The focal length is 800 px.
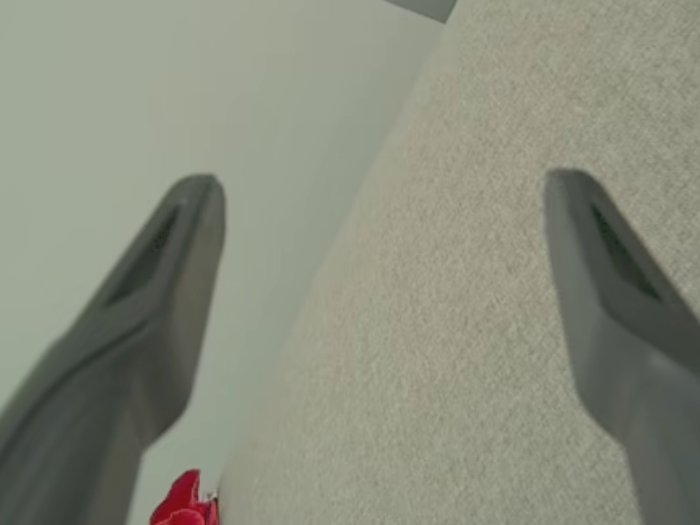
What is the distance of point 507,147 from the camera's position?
1.096 feet

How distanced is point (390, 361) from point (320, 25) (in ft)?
1.434

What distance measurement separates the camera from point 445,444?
0.324 m

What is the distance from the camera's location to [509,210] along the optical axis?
0.318 meters

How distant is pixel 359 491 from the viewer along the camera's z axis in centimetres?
38.8

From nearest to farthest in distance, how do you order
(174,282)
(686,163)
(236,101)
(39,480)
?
(39,480), (174,282), (686,163), (236,101)

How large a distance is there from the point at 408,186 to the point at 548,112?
13.3 centimetres

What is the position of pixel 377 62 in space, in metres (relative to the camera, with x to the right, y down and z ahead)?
(0.027, -0.194, 0.761)

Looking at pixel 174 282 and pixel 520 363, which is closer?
pixel 174 282

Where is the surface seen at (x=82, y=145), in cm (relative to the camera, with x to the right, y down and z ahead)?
(-26.5, -11.5, 78.2)

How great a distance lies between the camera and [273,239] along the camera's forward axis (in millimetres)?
874

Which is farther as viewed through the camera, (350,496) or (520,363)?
(350,496)

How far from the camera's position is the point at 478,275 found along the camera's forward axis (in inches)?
12.95

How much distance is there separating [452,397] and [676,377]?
0.818 ft

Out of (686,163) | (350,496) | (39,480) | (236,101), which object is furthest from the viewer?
(236,101)

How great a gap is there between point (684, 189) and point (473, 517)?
0.138 m

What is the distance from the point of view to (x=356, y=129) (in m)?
0.801

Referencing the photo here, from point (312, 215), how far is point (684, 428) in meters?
0.786

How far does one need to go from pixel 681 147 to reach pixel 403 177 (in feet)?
0.721

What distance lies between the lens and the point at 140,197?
2.699ft

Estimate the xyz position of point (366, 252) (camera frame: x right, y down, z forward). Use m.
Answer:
(0.009, -0.006, 0.468)

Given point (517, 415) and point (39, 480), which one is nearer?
point (39, 480)

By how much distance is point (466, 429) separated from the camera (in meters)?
0.312
